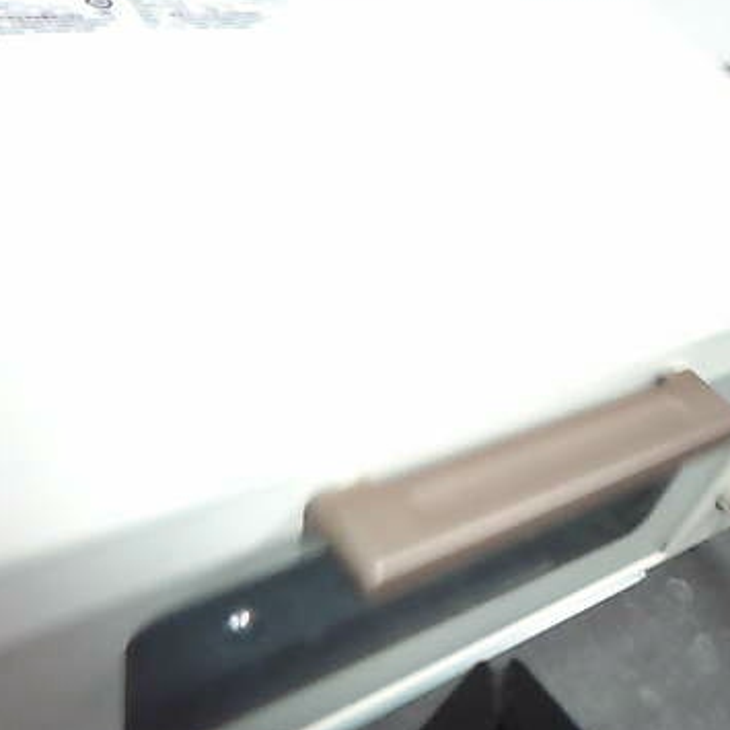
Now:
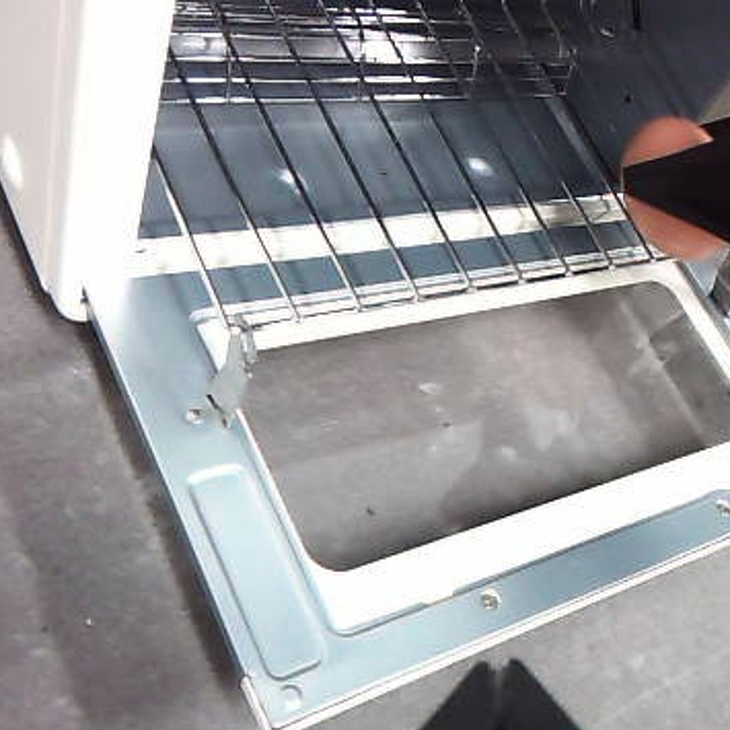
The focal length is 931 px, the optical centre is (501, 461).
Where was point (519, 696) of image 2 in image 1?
on the gripper
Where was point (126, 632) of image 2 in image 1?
out of view
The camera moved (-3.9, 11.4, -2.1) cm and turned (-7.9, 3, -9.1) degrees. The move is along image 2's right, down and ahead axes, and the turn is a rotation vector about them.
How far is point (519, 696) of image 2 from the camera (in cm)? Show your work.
Same point in image 1: it moves with the camera, so can't triangulate
Estimated depth ~ 10.7 cm
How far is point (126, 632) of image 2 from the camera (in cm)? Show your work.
Same point in image 1: out of view, so can't triangulate
Estimated depth ~ 30.5 cm
